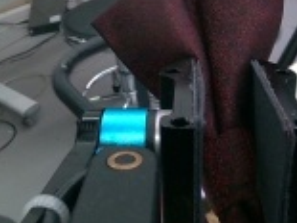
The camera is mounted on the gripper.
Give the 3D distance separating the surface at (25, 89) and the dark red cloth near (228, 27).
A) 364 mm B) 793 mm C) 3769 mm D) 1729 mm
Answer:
D) 1729 mm
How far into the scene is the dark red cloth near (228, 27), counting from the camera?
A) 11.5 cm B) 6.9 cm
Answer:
A) 11.5 cm
